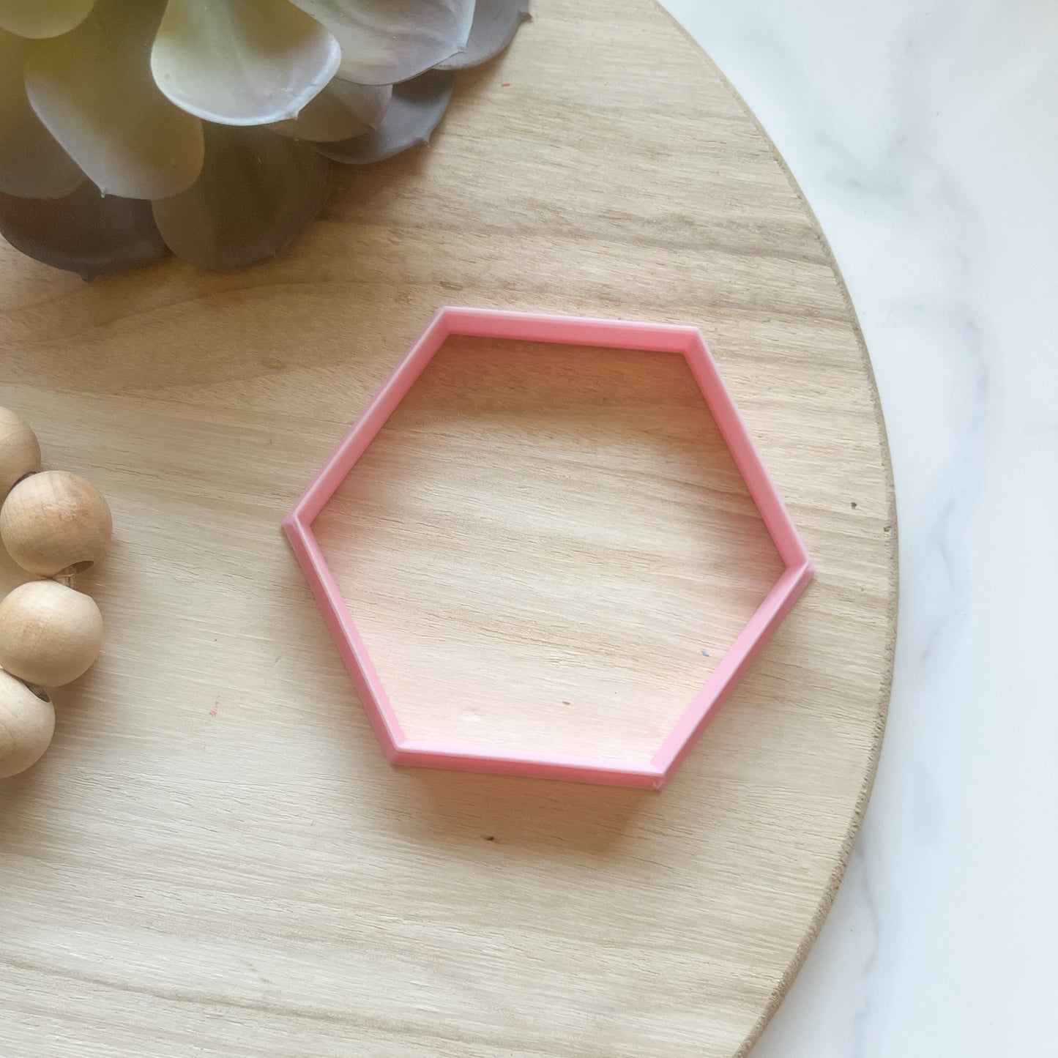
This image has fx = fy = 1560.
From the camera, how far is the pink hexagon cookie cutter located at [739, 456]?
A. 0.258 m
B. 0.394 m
A
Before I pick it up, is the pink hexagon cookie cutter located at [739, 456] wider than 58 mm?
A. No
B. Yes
B
